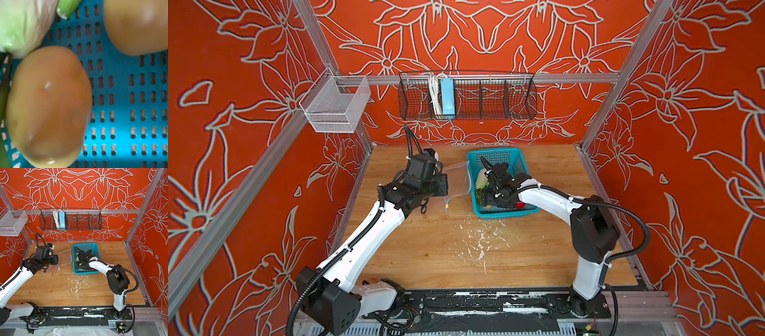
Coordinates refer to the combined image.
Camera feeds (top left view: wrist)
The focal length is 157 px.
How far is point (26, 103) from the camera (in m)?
0.107
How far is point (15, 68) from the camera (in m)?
0.131
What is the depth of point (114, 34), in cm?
11.5
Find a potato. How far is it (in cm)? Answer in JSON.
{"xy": [49, 109], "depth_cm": 10.5}
